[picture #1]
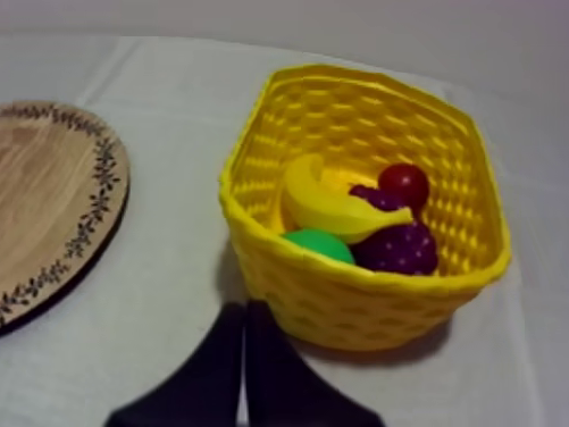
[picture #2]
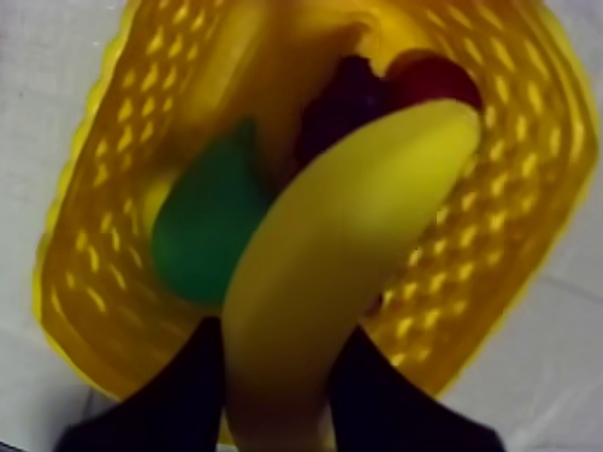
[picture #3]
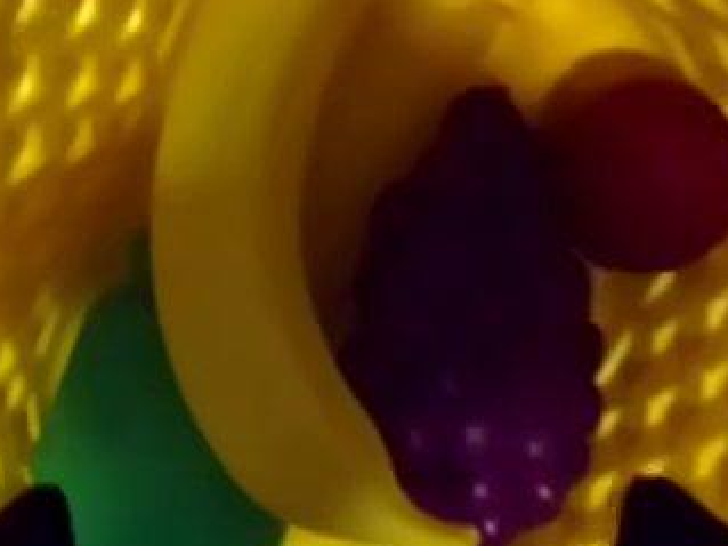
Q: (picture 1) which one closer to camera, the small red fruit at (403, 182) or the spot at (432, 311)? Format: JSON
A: {"answer": "spot at (432, 311)"}
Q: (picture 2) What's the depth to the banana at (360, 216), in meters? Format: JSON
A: {"answer_m": 0.087}
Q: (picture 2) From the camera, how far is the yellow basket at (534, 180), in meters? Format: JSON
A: {"answer_m": 0.188}
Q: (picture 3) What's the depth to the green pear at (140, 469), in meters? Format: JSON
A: {"answer_m": 0.189}
